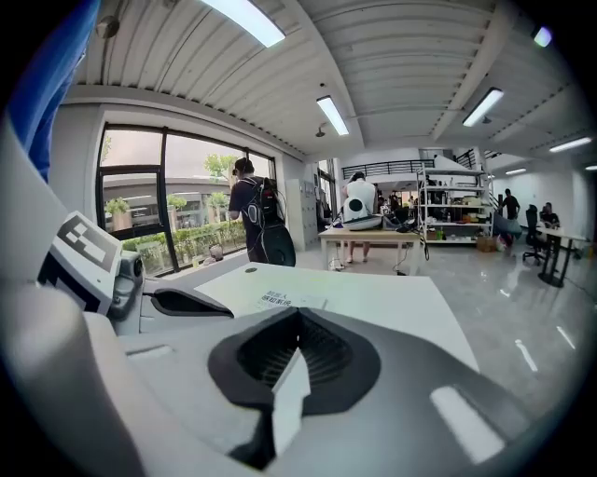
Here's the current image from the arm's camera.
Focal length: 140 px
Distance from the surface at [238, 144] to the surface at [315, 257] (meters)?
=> Best guess: 2.97 meters.
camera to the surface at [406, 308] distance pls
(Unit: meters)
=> About 0.27 meters from the camera.
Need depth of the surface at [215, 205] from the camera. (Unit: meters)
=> 2.35 meters.
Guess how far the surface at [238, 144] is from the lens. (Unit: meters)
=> 2.49 meters.
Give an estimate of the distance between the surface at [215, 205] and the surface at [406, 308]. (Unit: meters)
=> Around 2.87 meters, point to point.
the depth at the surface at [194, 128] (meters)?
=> Estimated at 1.58 meters.
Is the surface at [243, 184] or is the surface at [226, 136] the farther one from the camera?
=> I think the surface at [226, 136].
